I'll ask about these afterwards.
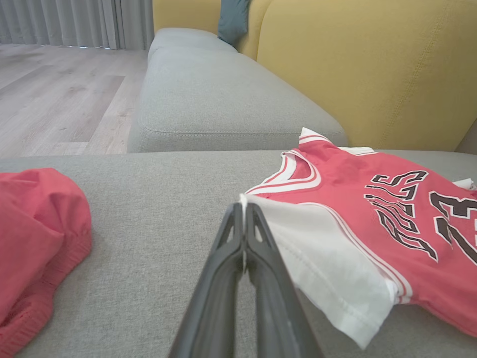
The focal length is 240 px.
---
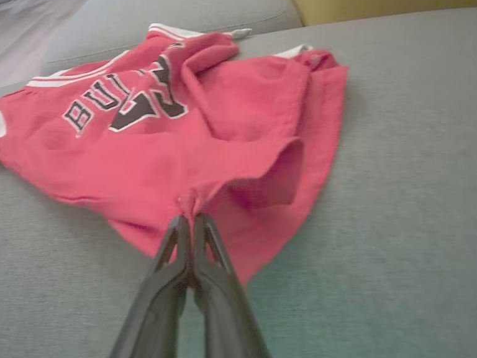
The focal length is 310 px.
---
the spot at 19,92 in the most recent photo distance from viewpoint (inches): 14.0
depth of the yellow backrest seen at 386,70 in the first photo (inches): 22.5
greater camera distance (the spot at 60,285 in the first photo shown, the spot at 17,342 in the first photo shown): spot at 60,285 in the first photo shown
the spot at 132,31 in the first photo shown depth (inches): 119.4
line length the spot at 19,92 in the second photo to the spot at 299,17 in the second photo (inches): 20.7
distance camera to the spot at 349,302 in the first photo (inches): 5.0
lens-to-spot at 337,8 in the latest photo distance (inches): 21.8
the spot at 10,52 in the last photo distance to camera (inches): 69.2
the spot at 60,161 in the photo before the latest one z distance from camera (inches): 13.4
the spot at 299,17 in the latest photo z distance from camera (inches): 25.2
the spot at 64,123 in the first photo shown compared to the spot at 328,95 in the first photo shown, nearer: spot at 328,95 in the first photo shown
